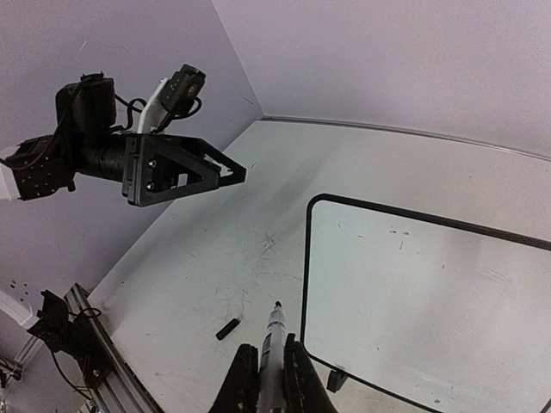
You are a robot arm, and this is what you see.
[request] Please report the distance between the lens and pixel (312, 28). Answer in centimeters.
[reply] Somewhere near 59.5cm.
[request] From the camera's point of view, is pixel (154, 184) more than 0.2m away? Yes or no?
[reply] yes
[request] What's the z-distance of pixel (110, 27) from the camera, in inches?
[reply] About 20.8in from the camera.
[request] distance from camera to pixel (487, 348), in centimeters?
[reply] Its depth is about 19.1cm.
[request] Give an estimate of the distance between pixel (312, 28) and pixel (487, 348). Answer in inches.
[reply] Straight line: 26.7in.
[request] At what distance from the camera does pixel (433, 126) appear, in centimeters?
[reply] Around 58.8cm.
